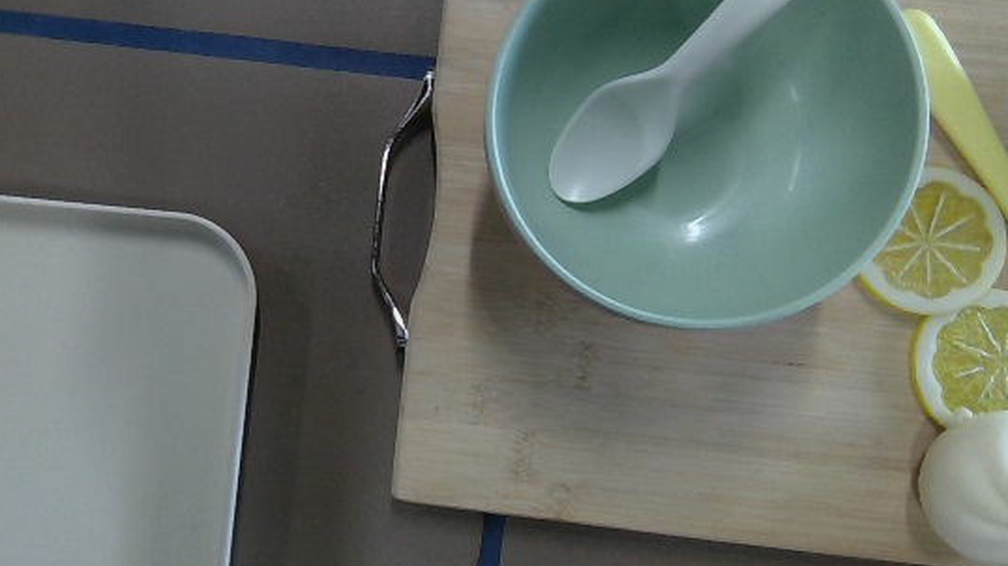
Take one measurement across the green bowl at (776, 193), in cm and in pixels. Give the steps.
Physical span ≈ 13.7 cm
Edges: (521, 13), (895, 228)
Span in pixels = sqrt((895 - 521)^2 + (228 - 13)^2) = 431 px
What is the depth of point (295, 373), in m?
0.362
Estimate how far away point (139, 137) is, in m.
0.368
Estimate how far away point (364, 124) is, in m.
0.363
